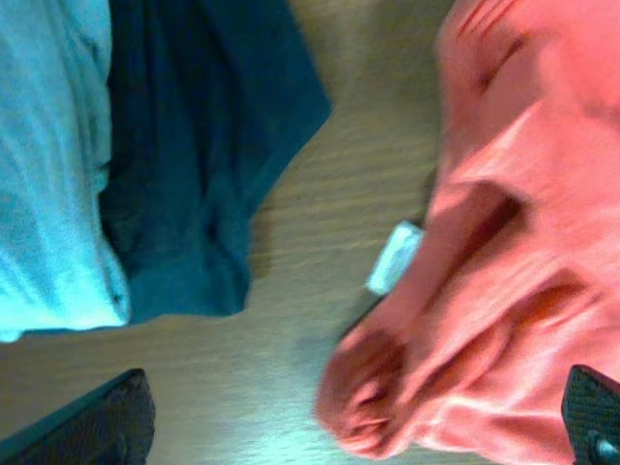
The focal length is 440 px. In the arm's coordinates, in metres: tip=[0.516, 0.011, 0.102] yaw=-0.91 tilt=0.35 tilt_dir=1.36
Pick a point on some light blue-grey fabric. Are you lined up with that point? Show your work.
Light blue-grey fabric: pixel (28, 275)
Going straight down, the gripper lands at: (413, 269)
Offset right in the picture ≈ -0.129 m
Offset up in the picture ≈ 0.008 m
Picture right, in the arm's axes = (cos(yaw), sin(yaw)) = (cos(-0.91), sin(-0.91)) = (0.614, -0.790)
Picture up, in the arm's axes = (-sin(yaw), cos(yaw)) = (0.790, 0.614)
Move = offset right · picture right + offset up · picture up = -0.129 · (0.614, -0.790) + 0.008 · (0.790, 0.614) = (-0.073, 0.107) m
New position = tip + move = (0.516, 0.011) + (-0.073, 0.107) = (0.443, 0.118) m
Distance to move = √((-0.073)² + 0.107²) = 0.130 m
Lined up (within 0.02 m)? 0.130 ≥ 0.02, so no
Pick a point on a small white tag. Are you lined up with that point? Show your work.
Small white tag: pixel (406, 236)
Going straight down, the gripper lands at: (413, 269)
Offset right in the picture ≈ -0.004 m
Offset up in the picture ≈ 0.014 m
Picture right, in the arm's axes = (cos(yaw), sin(yaw)) = (cos(-0.91), sin(-0.91)) = (0.614, -0.790)
Picture up, in the arm's axes = (-sin(yaw), cos(yaw)) = (0.790, 0.614)
Move = offset right · picture right + offset up · picture up = -0.004 · (0.614, -0.790) + 0.014 · (0.790, 0.614) = (0.009, 0.012) m
New position = tip + move = (0.516, 0.011) + (0.009, 0.012) = (0.525, 0.023) m
Distance to move = √(0.009² + 0.012²) = 0.015 m
Lined up (within 0.02 m)? 0.015 < 0.02, so yes
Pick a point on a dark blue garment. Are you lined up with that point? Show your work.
Dark blue garment: pixel (221, 107)
Going straight down, the gripper lands at: (413, 269)
Offset right in the picture ≈ -0.077 m
Offset up in the picture ≈ 0.069 m
Picture right, in the arm's axes = (cos(yaw), sin(yaw)) = (cos(-0.91), sin(-0.91)) = (0.614, -0.790)
Picture up, in the arm's axes = (-sin(yaw), cos(yaw)) = (0.790, 0.614)
Move = offset right · picture right + offset up · picture up = -0.077 · (0.614, -0.790) + 0.069 · (0.790, 0.614) = (0.007, 0.103) m
New position = tip + move = (0.516, 0.011) + (0.007, 0.103) = (0.523, 0.114) m
Distance to move = √(0.007² + 0.103²) = 0.103 m
Lined up (within 0.02 m)? 0.103 ≥ 0.02, so no
